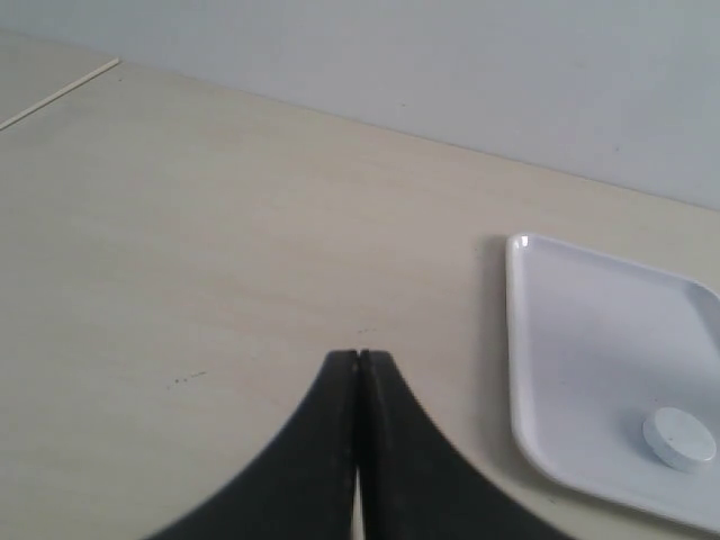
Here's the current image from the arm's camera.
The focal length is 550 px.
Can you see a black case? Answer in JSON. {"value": false}
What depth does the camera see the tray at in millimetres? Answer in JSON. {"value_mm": 425}
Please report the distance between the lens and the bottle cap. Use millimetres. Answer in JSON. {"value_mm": 353}
